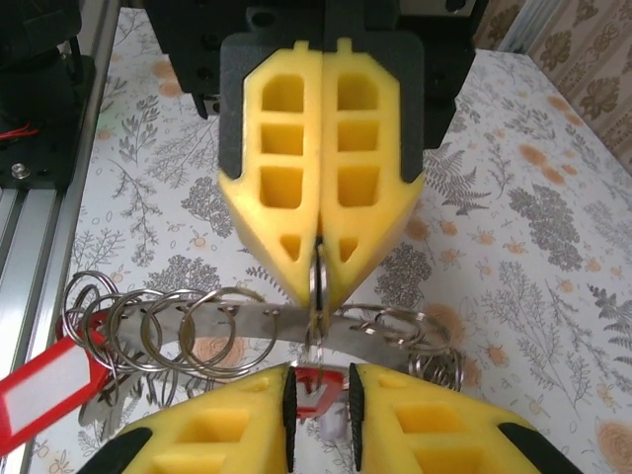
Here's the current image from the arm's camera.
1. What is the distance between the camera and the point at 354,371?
8.5 cm
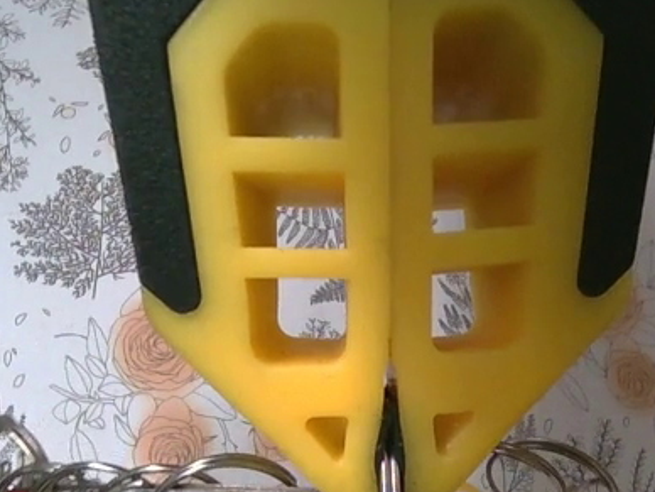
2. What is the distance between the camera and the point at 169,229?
6.8 cm
